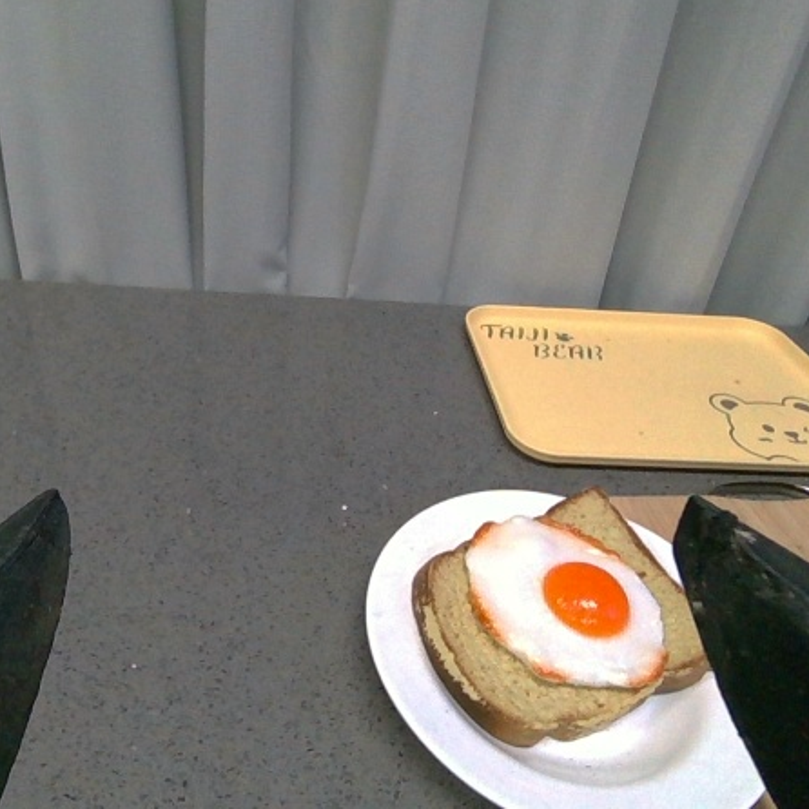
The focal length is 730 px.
**For a student exercise: find the displacement, in the gripper frame, from the fingertips to the plate located at column 657, row 771.
A. 15 centimeters right; 25 centimeters up; 11 centimeters forward
B. 15 centimeters right; 25 centimeters down; 11 centimeters forward
C. 15 centimeters left; 25 centimeters down; 11 centimeters forward
D. 15 centimeters left; 25 centimeters up; 11 centimeters forward**
B

